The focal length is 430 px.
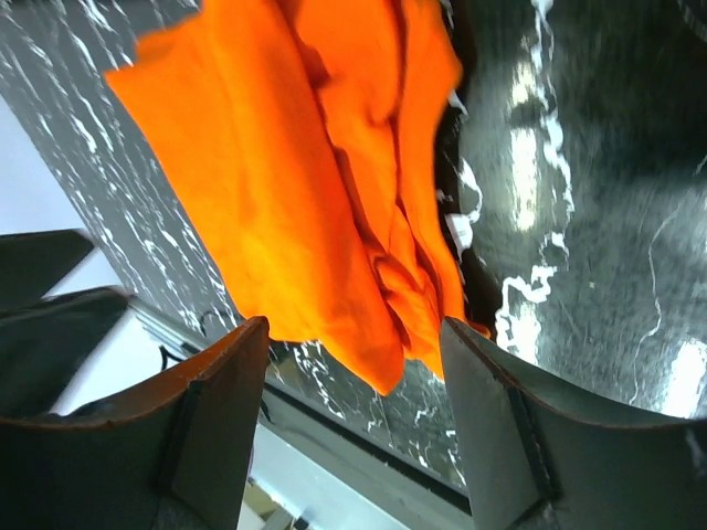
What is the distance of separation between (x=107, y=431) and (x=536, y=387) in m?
0.074

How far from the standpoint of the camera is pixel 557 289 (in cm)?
19.1

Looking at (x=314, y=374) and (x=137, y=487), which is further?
(x=314, y=374)

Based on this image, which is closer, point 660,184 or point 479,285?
point 660,184

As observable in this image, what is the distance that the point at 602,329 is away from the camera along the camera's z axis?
0.615 ft

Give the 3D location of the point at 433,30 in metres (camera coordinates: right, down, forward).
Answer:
(0.026, -0.084, 0.150)

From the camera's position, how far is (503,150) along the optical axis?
0.171m

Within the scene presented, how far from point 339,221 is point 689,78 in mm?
141

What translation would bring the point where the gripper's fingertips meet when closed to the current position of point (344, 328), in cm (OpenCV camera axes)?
(-0.6, 1.2, 8.0)

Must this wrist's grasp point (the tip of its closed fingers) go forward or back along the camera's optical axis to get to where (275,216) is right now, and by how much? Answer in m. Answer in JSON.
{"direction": "forward", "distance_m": 0.051}

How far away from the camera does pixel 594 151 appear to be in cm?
14.9

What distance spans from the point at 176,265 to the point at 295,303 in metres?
0.335

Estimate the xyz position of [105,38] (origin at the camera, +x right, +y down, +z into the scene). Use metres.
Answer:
(-0.189, -0.173, 0.319)

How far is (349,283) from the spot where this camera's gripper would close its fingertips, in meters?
0.076

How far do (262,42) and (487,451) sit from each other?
6.45 inches

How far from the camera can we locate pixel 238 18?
165mm

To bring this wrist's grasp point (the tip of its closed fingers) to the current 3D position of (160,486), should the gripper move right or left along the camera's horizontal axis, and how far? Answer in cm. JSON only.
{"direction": "left", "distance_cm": 3.0}

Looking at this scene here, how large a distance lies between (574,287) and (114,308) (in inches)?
7.45

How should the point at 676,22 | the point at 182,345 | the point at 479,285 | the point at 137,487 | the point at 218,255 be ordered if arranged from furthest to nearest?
the point at 182,345
the point at 218,255
the point at 479,285
the point at 676,22
the point at 137,487

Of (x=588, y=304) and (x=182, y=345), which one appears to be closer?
(x=588, y=304)

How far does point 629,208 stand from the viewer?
0.152 metres

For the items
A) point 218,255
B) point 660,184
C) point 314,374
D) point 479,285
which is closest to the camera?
point 660,184

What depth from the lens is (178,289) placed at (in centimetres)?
56.1

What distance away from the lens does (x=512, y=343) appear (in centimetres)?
22.8

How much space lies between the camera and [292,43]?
17.5 centimetres

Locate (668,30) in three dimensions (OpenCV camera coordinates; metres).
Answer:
(0.087, -0.067, 0.120)
